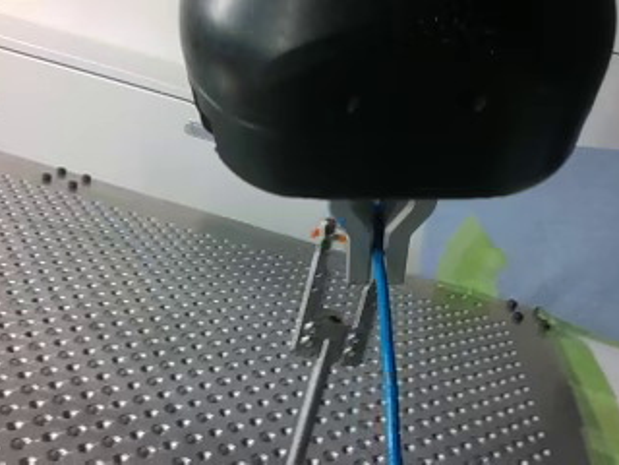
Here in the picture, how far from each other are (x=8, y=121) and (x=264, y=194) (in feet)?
1.685

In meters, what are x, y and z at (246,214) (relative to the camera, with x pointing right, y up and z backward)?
(-0.123, 0.036, -1.158)

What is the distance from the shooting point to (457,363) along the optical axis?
50.1 cm

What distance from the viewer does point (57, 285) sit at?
1.514 feet

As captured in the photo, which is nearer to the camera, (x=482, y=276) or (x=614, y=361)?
(x=614, y=361)

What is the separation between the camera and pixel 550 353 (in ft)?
1.851

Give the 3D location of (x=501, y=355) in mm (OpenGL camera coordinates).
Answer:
(177, -113, -533)

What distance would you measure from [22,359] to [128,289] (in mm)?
117

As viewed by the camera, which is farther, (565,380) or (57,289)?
(565,380)

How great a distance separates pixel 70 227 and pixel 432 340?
35.2 centimetres

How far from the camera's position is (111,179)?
117.9 centimetres

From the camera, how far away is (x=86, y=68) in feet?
3.657

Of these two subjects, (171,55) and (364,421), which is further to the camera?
(171,55)

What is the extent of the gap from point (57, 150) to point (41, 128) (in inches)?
1.87

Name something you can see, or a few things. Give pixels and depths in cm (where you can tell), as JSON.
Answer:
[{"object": "blue cable", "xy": [385, 357]}, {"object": "thin clip-topped post", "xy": [316, 276], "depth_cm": 24.6}]

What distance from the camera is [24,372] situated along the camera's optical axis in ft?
1.191

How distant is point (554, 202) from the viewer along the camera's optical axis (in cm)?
95.4

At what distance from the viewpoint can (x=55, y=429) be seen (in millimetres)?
326
